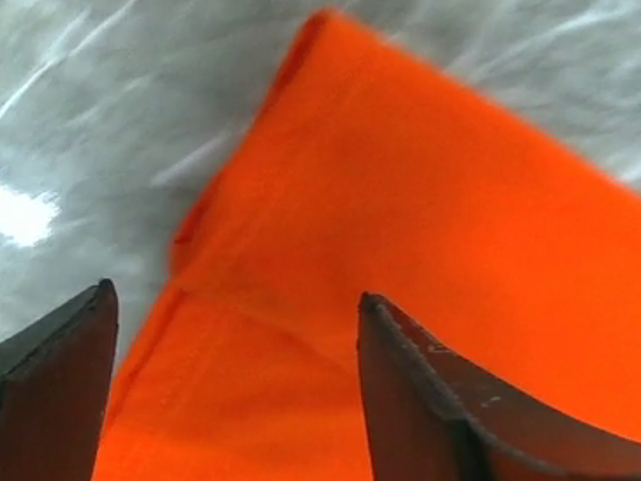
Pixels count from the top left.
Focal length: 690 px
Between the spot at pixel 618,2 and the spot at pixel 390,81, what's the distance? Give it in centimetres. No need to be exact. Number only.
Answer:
7
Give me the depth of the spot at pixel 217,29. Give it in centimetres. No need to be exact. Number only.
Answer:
19
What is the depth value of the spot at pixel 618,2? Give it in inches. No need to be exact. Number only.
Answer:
8
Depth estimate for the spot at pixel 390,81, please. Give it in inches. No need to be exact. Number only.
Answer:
8
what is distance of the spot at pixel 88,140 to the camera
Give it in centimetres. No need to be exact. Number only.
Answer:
19
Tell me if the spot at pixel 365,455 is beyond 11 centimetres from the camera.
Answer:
Yes.
